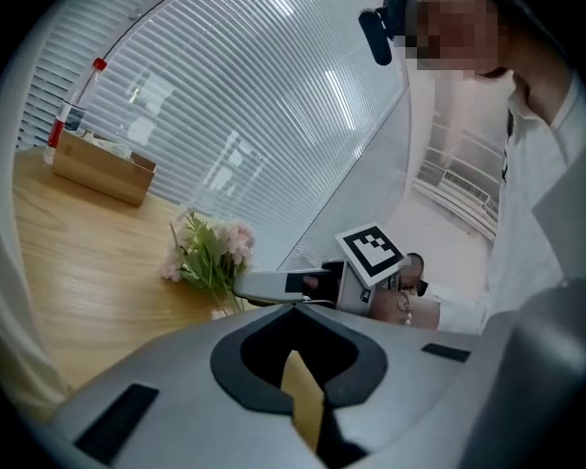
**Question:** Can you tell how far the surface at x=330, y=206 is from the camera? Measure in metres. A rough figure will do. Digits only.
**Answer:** 0.92

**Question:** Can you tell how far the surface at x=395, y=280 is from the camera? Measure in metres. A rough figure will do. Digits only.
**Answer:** 0.14

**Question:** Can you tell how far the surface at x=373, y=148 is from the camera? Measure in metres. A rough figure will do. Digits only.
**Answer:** 0.85

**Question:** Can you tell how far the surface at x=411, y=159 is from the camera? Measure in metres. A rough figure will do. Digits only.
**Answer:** 1.51

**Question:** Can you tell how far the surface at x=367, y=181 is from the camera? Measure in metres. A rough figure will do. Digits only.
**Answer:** 1.05

